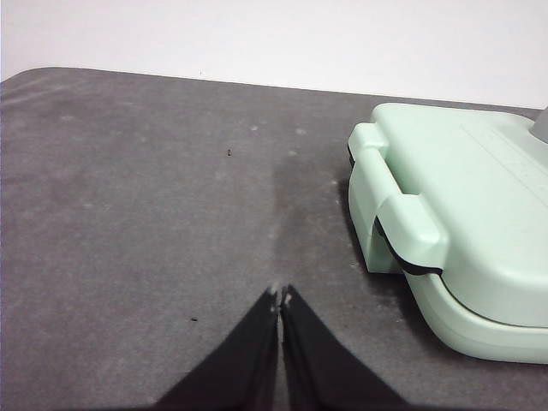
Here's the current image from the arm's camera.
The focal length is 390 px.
Which is closer: the spot at (x=57, y=353), the spot at (x=517, y=311)?
Answer:
The spot at (x=517, y=311).
Which is closer: the spot at (x=171, y=356), the spot at (x=446, y=159)?
Answer:
The spot at (x=171, y=356).
Which is closer: the spot at (x=483, y=226), the spot at (x=290, y=62)?
Answer:
The spot at (x=483, y=226).
please estimate depth for the spot at (x=181, y=104)
(in millimetres)
Answer:
About 572 mm.
